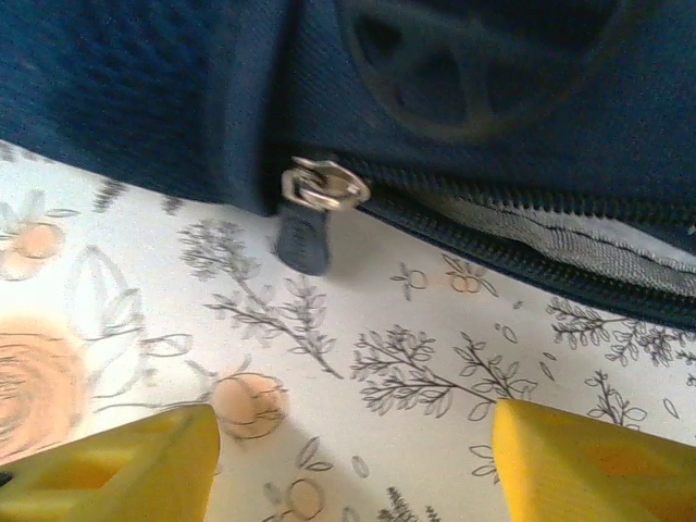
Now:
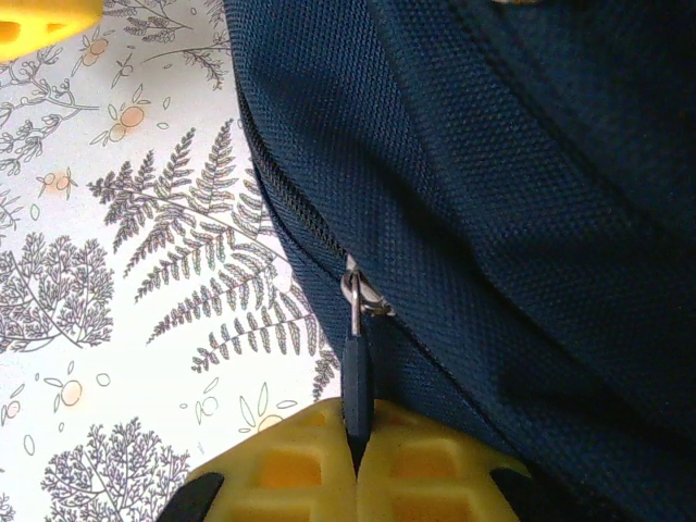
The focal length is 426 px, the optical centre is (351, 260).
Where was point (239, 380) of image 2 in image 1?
[3, 186]
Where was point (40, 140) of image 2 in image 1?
out of view
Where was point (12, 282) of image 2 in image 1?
out of view
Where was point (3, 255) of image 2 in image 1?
out of view
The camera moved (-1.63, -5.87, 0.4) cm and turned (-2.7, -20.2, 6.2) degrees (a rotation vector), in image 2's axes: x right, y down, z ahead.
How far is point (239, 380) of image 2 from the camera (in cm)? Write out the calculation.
In image 1: (3, 186)
Lens distortion: small
Corrected for the turn = (3, 186) rotated by (2.7, 20.2, -6.2) degrees = (197, 205)
Disparity in y = 205 - 380 = -175 px
Pixels from centre = 205 - 260 = -55 px
Depth = (focal length * move down - pixels from centre * move ahead) / disparity = (426 * (-5.87) - (-55) * 0.4) / (-175) = (-2500.62 - (-22)) / (-175) = -2478.62 / (-175) = 14.2 cm
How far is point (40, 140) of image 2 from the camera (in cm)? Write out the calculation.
In image 1: out of view, so can't triangulate
Depth by eye ~ 20.4 cm
